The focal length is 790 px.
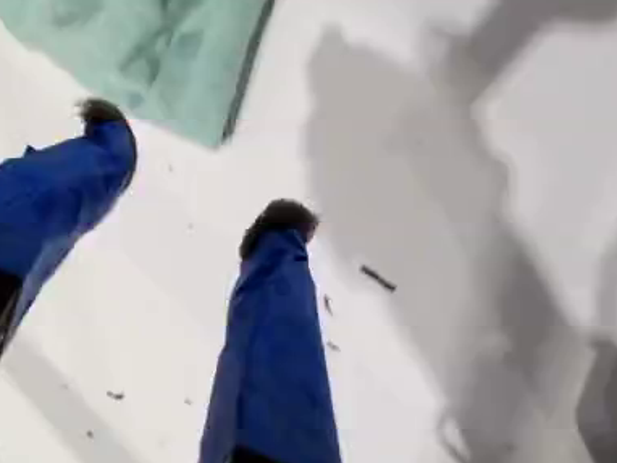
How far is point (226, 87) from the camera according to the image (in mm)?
301

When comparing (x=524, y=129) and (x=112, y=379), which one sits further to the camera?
(x=112, y=379)

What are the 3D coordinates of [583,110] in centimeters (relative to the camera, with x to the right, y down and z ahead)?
(8.0, -3.5, 24.4)

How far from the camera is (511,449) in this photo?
266 millimetres

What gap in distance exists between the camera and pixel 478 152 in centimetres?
26.0

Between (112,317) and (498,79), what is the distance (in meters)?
0.20

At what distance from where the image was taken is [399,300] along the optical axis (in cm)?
27.9

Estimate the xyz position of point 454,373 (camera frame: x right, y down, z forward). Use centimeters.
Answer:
(4.9, 4.9, 27.2)

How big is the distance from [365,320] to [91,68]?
15.7 cm

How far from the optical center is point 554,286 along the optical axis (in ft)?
0.83

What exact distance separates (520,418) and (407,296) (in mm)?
54

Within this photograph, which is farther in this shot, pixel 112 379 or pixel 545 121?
pixel 112 379

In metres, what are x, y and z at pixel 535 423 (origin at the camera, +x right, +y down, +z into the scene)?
(0.073, 0.062, 0.261)

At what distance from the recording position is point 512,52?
251 mm

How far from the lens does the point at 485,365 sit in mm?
267

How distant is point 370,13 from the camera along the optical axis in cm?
27.2

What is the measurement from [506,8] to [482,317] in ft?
0.32

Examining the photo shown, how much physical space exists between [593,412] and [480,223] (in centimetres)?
6.8

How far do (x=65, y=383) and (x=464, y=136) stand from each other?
0.742ft

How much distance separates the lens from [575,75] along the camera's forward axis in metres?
0.24

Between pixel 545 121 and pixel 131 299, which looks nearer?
pixel 545 121
